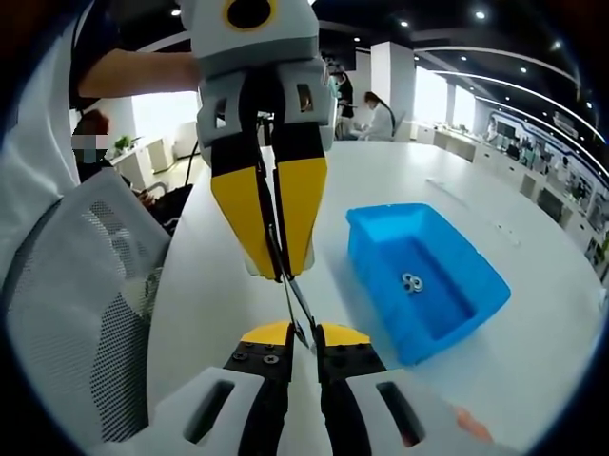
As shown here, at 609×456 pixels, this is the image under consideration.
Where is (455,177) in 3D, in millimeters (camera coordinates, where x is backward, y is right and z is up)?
(-496, 473, 176)

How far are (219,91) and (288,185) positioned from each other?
0.070m

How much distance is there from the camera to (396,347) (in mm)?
139

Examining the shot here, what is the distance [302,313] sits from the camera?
0.173 m

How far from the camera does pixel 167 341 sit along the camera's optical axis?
0.136 m

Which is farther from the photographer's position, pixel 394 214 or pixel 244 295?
pixel 394 214

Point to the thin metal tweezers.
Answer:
(299, 296)

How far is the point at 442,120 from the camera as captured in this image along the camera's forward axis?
358.4 centimetres

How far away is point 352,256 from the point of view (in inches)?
8.81

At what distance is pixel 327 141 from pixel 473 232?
333mm

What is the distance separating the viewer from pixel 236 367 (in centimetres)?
6.6

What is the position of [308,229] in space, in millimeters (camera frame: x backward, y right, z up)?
(-97, 1, 1)

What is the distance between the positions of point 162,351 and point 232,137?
0.622 ft

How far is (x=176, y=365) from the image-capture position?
0.390ft

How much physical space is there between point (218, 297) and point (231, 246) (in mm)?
82

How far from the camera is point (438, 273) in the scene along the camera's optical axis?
0.200 metres

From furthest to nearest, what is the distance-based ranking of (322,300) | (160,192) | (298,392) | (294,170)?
1. (160,192)
2. (322,300)
3. (298,392)
4. (294,170)

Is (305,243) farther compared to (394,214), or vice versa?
(394,214)
